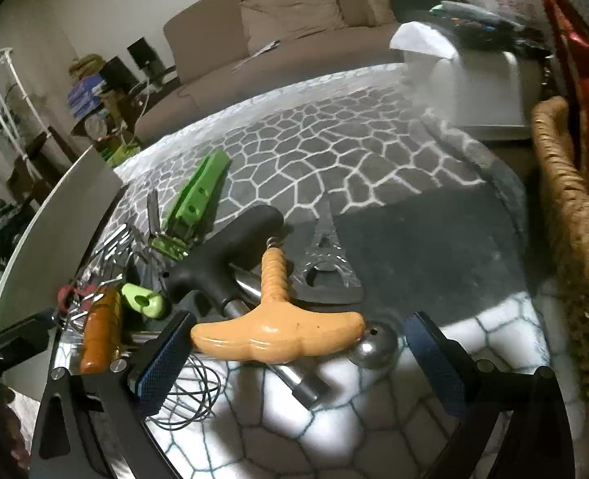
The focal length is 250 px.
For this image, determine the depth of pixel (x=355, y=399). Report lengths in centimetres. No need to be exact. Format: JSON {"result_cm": 10}
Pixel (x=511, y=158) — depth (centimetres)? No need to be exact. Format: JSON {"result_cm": 16}
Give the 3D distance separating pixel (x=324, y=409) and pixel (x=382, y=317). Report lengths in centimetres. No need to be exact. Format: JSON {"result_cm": 6}
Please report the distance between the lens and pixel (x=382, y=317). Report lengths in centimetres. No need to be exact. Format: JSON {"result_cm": 12}
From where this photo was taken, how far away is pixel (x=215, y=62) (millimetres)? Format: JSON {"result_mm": 1156}
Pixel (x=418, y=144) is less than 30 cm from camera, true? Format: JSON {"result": true}
